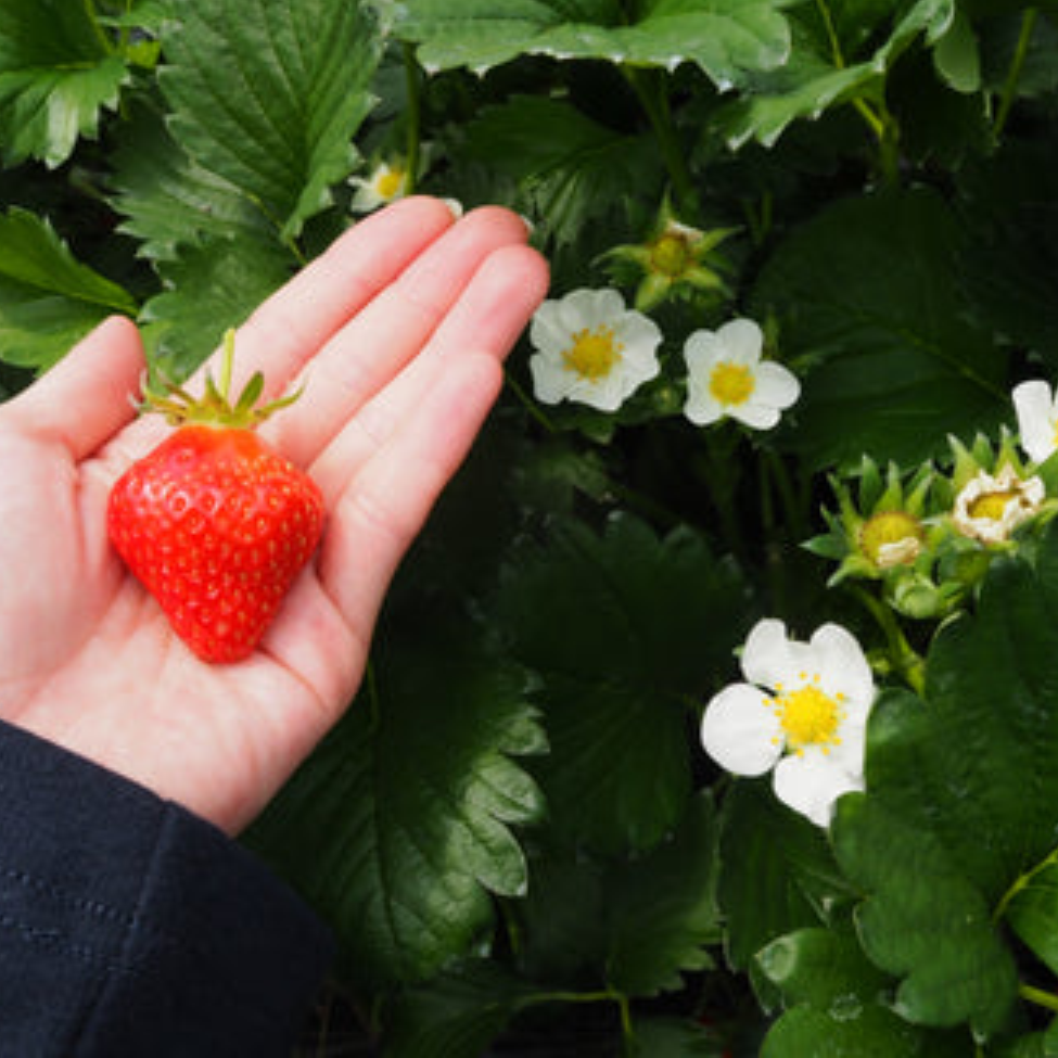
Q1. Would the ripe red strawberry at (216, 519) make it through a 2cm-wide passage?
A1. No.

Q2. Along its longest axis, how long is the ripe red strawberry at (216, 519)?
A2. Approximately 5.6cm.

